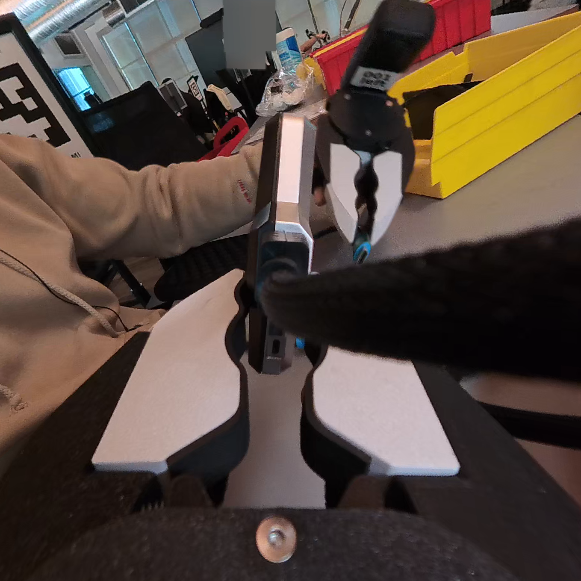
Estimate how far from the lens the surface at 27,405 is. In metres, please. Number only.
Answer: 0.297
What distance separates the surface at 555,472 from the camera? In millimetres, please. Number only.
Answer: 166
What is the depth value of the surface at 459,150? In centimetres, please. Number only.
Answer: 38.6
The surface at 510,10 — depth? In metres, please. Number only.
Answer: 3.511
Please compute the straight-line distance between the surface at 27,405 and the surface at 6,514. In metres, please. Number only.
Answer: 0.317
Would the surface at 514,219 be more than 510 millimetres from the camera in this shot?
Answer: No
